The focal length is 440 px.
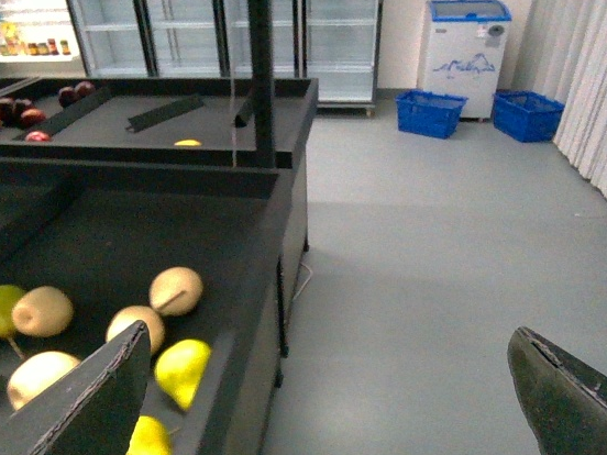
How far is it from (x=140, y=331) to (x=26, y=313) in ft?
2.15

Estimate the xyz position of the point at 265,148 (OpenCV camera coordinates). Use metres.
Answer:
(-0.081, -0.165, 0.926)

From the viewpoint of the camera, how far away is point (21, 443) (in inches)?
2.43

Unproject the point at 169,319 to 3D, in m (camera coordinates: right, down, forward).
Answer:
(-0.211, 0.145, 0.682)

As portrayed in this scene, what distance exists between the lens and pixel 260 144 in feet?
3.03

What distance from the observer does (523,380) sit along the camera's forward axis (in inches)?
3.73

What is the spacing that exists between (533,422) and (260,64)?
89.1cm

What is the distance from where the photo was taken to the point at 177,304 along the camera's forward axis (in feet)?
2.19

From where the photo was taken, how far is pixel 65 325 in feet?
2.15

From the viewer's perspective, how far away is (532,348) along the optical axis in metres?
0.09

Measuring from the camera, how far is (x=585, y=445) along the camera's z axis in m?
0.08

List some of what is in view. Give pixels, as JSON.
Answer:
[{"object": "curtain", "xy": [600, 71]}, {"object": "bin", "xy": [151, 237]}]

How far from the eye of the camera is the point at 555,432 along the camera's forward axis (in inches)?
3.32
